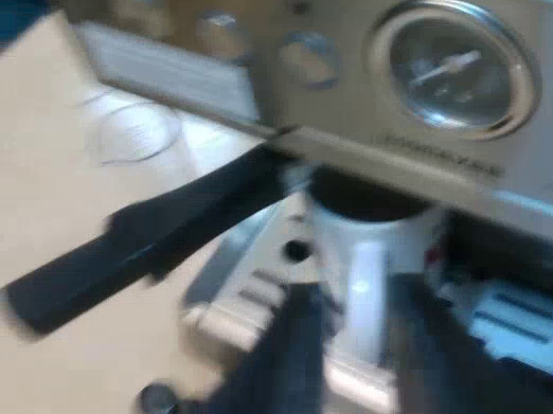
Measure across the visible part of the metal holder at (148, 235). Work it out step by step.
Actual size ≈ 11.9 cm
Edge pixels: (9, 310), (295, 167)
Size in pixels = √((295 − 9)² + (310 − 167)²) = 320 px
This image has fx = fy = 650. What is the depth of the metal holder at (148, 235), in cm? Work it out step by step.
Distance = focal length × actual size / size in pixels = 650 × 11.9 / 320 = 24.2 cm
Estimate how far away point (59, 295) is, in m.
0.241
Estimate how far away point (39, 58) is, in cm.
63.2
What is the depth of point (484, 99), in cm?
17.8
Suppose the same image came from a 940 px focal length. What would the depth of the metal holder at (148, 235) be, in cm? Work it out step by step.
Distance = focal length × actual size / size in pixels = 940 × 11.9 / 320 = 35.0 cm
